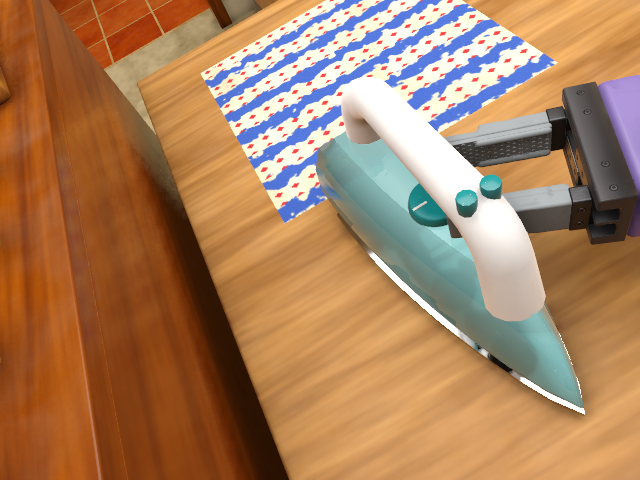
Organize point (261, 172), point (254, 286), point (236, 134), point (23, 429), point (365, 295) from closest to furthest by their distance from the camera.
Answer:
1. point (23, 429)
2. point (365, 295)
3. point (254, 286)
4. point (261, 172)
5. point (236, 134)

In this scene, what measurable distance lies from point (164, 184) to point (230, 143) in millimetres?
127

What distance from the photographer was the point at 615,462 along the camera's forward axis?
1.025 ft

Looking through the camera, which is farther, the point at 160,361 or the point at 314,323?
the point at 314,323

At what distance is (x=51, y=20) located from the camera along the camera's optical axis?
58.0 centimetres

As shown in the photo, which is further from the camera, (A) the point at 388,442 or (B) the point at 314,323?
(B) the point at 314,323

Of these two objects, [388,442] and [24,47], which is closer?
[388,442]

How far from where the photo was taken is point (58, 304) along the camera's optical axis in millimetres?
280

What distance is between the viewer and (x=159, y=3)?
285.4 centimetres

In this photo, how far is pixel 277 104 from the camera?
23.93 inches

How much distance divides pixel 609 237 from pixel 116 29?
309.7 cm

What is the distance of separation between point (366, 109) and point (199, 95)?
0.39m

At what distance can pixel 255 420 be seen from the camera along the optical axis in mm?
464

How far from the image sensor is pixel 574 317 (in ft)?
1.21

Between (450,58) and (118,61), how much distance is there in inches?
98.75

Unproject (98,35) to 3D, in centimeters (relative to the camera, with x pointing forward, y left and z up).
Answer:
(287.0, 126.8, 117.1)

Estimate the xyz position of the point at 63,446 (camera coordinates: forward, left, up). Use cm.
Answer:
(22.9, 11.7, -9.4)

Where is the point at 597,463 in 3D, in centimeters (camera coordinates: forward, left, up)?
(31.5, -17.4, -14.0)

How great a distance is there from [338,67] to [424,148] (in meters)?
0.34

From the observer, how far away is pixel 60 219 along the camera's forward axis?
321 millimetres

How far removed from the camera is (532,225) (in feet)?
1.05

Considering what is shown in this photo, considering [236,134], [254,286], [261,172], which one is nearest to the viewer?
[254,286]

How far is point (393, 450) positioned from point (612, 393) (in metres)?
0.15
